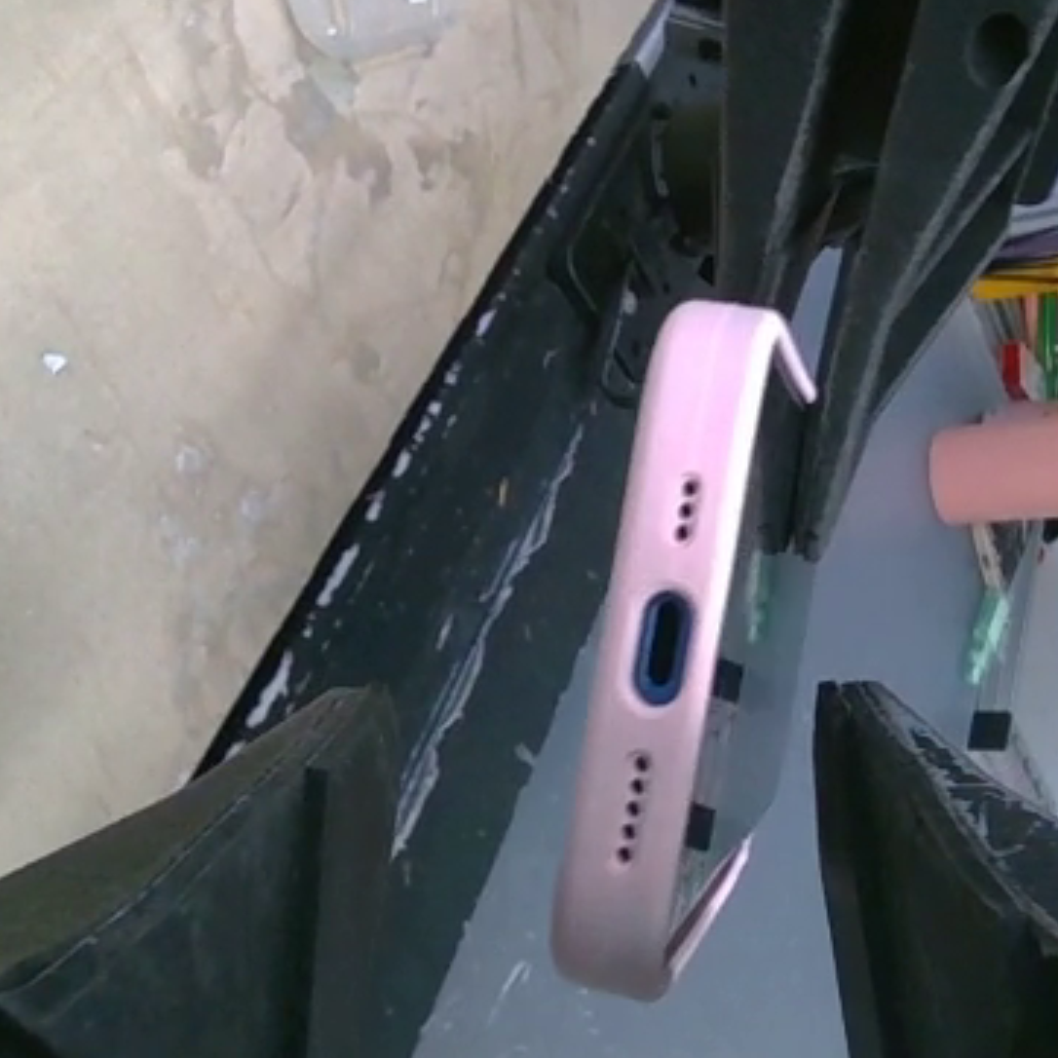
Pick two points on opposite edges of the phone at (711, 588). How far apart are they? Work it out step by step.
True size ≈ 7.1 cm
Edge pixels: (642, 999), (758, 310)
Size in the image = sqrt((758 - 642)^2 + (999 - 310)^2) = 699 px
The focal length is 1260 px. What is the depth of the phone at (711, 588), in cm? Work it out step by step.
Distance = focal length * true size / size in the image = 1260 * 7.1 / 699 = 12.8 cm
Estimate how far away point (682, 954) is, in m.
0.138
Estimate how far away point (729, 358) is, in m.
0.125
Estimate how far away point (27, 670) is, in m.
0.293
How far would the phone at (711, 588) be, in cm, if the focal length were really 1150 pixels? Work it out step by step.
Distance = focal length * true size / size in the image = 1150 * 7.1 / 699 = 11.7 cm
